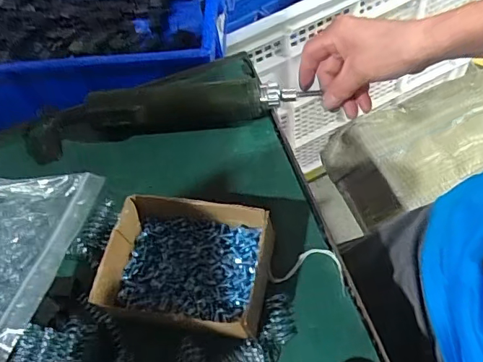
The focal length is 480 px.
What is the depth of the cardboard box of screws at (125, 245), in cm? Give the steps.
Edges: (105, 246), (269, 276)
True size ≈ 13.9 cm
Size in pixels = √((269 - 105)² + (276 - 246)²) = 167 px
Depth = focal length × true size / size in pixels = 480 × 13.9 / 167 = 40.0 cm
